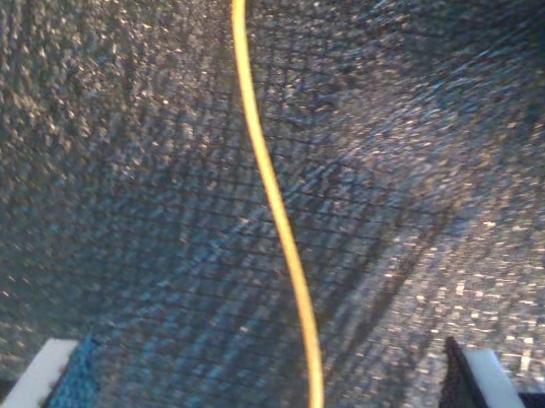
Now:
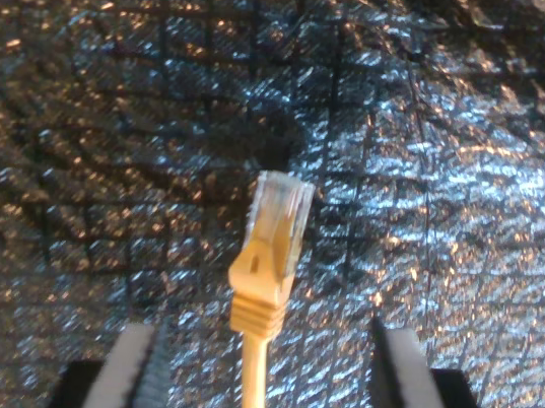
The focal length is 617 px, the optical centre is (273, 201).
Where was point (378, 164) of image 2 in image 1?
out of view
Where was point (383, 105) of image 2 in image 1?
out of view
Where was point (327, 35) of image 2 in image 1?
out of view
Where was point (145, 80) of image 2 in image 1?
out of view
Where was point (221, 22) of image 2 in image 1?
out of view
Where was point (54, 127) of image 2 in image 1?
out of view
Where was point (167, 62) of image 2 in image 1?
out of view
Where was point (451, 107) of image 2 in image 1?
out of view
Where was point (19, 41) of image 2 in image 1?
out of view
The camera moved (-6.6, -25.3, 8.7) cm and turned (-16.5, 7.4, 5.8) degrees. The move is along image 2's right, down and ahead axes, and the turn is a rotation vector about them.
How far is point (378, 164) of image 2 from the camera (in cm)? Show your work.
In image 1: out of view, so can't triangulate
Estimated depth ≈ 14.6 cm
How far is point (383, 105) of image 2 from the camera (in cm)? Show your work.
In image 1: out of view, so can't triangulate
Estimated depth ≈ 14.0 cm
